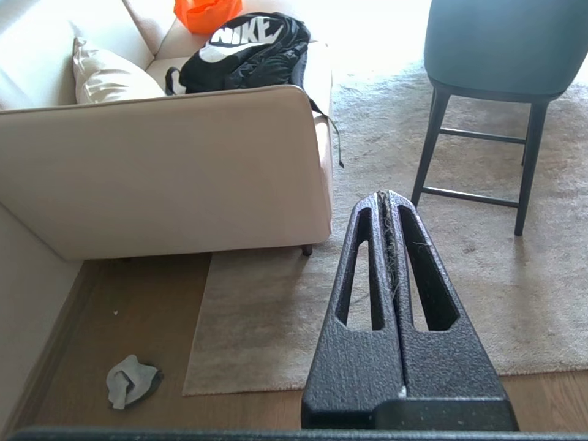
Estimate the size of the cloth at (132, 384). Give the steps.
Actual span: about 11.8 cm
Edges: (117, 364), (143, 398)
Span in pixels = sqrt((143 - 117)^2 + (398 - 364)^2) = 43 px
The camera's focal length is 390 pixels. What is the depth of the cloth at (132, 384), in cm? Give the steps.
Distance = focal length * actual span / span in pixels = 390 * 11.8 / 43 = 107.0 cm
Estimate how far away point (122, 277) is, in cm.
135.4
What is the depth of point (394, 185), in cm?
149.9
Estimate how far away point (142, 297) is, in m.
1.299
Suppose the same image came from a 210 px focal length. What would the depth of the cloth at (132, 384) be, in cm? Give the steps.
Distance = focal length * actual span / span in pixels = 210 * 11.8 / 43 = 57.6 cm
